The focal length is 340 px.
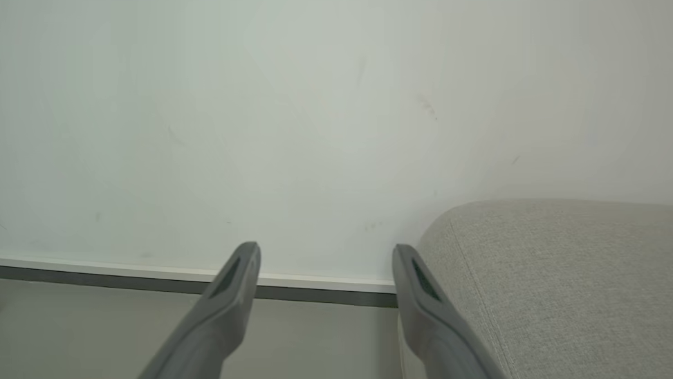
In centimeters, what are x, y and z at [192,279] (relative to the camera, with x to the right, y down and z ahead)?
(-32.1, 19.8, 72.4)

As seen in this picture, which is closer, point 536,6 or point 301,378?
point 536,6

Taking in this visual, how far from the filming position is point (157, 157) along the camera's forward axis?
24.35 inches

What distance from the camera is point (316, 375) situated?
570 mm

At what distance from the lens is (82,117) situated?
0.596 m

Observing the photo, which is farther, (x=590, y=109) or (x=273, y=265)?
(x=273, y=265)

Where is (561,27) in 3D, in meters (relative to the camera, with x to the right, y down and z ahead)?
(0.312, -0.225, 0.490)

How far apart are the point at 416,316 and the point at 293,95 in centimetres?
51.7

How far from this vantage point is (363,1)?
49.8cm

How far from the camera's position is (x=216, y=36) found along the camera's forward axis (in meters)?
0.530

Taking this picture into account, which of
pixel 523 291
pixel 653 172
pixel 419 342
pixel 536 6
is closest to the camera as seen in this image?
pixel 419 342

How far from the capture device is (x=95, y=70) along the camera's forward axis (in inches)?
22.08

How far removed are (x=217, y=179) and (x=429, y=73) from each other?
1.327ft

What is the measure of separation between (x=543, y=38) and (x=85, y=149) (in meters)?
0.780

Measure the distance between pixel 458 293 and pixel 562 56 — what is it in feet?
1.299

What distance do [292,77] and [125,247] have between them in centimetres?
52.2

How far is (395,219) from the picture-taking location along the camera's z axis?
639 mm

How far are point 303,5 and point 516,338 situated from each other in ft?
1.606

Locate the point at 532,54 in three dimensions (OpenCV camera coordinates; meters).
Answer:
(0.282, -0.194, 0.508)

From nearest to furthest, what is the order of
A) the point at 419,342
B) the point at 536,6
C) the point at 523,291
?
1. the point at 419,342
2. the point at 523,291
3. the point at 536,6

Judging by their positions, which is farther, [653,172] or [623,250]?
[653,172]

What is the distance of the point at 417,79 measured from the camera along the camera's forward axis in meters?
0.535

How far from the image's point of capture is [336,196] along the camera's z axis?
627 mm
